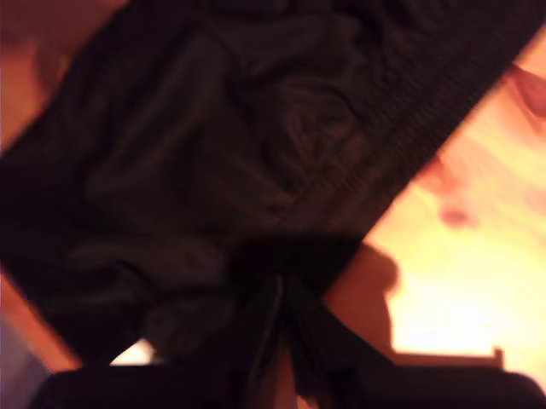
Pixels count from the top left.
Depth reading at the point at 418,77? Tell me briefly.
Looks like 0.243 m.
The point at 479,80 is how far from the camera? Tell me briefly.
Looks like 0.237 m.
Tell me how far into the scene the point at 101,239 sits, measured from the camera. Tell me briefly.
About 0.262 m.
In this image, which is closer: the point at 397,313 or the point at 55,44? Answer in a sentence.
The closer one is the point at 397,313.
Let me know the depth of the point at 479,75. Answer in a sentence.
The point at 479,75 sits about 0.237 m away.
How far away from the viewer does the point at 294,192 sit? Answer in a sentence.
It's 0.242 m away.
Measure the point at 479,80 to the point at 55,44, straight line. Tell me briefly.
About 0.342 m, straight-line.
